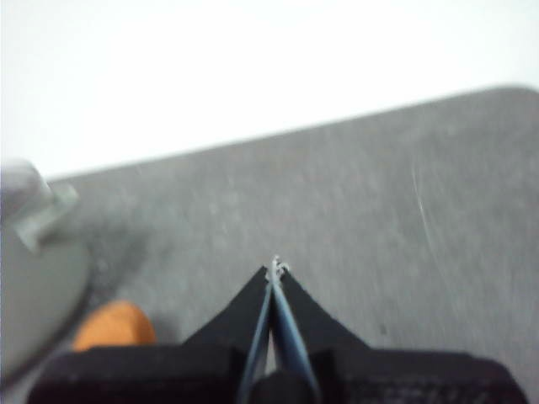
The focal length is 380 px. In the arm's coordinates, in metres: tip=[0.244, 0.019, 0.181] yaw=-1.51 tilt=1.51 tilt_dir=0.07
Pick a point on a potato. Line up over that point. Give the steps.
Potato: pixel (114, 326)
Spot straight below the gripper: below the image
Gap right in the image ≈ -0.147 m
Gap up in the image ≈ 0.117 m
Image right, in the arm's axes = (cos(yaw), sin(yaw)) = (cos(-1.51), sin(-1.51)) = (0.061, -0.998)
Image up, in the arm's axes = (-sin(yaw), cos(yaw)) = (0.998, 0.061)
Move = gap right · image right + gap up · image up = -0.147 · (0.061, -0.998) + 0.117 · (0.998, 0.061) = (0.108, 0.154) m
Target = tip + move = (0.244, 0.019) + (0.108, 0.154) = (0.352, 0.173) m
Distance to move = √(0.108² + 0.154²) = 0.188 m
Lined up already (within 0.02 m)? 0.188 ≥ 0.02, so no
